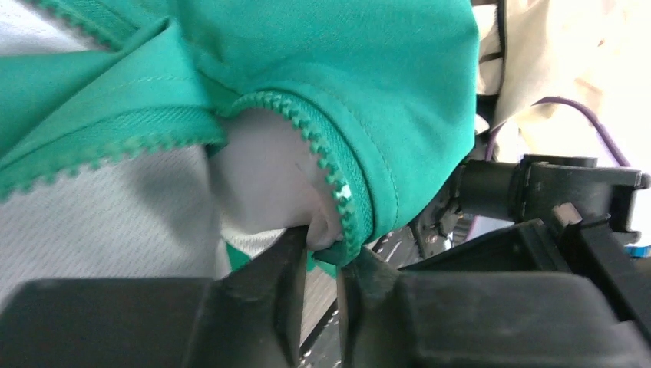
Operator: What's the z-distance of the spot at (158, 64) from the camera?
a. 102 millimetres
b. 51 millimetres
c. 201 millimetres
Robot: a. 102 millimetres
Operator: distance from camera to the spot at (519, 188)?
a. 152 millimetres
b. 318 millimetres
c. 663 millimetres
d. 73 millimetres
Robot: b. 318 millimetres
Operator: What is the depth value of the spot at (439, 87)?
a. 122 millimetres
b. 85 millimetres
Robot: a. 122 millimetres
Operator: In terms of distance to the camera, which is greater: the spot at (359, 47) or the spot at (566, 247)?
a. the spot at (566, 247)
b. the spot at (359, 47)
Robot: a. the spot at (566, 247)
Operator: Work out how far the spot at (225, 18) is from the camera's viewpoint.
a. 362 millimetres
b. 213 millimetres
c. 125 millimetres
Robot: c. 125 millimetres
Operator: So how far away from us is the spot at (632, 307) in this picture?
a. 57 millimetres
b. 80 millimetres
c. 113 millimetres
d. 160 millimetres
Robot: c. 113 millimetres
